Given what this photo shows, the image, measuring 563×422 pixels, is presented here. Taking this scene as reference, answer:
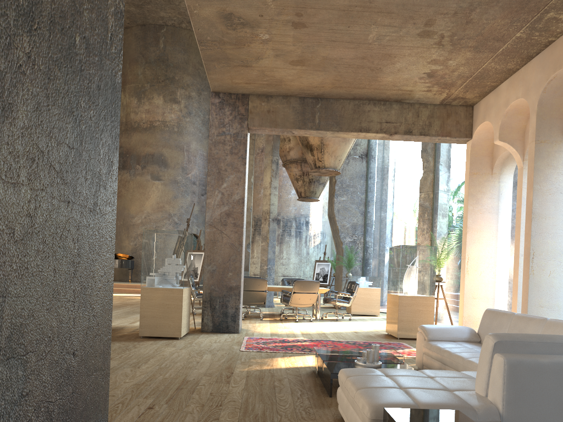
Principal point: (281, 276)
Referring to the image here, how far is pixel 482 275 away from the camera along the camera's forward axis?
7.95 meters

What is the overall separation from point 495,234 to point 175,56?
1784 centimetres

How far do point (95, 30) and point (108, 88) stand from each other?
5.0 inches

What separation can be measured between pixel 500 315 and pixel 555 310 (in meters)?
1.77

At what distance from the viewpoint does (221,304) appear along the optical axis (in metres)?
7.76

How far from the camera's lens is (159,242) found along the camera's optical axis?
45126 millimetres

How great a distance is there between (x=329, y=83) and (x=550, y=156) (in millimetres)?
3195

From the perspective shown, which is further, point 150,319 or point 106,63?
point 150,319

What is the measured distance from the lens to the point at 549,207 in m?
6.01

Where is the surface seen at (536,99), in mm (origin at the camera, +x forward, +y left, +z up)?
(5997, -3170, 2193)

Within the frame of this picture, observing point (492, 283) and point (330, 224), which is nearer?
point (492, 283)

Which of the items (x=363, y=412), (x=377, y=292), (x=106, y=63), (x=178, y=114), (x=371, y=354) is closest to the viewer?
(x=106, y=63)

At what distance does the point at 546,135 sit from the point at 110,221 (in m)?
6.31

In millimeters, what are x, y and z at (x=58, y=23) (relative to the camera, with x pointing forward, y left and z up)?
(826, 382, 433)

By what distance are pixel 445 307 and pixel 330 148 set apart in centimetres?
1738

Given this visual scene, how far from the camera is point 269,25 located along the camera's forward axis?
5.57 m

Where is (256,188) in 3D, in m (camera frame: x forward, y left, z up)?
(21.40, 1.11, 3.90)

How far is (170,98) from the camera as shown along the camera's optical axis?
69.1 feet

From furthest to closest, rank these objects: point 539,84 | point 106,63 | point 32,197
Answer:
1. point 539,84
2. point 106,63
3. point 32,197

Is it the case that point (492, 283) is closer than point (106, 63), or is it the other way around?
point (106, 63)

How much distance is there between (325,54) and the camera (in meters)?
6.25

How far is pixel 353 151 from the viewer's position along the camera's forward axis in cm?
1429

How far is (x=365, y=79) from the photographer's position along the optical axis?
6995 millimetres
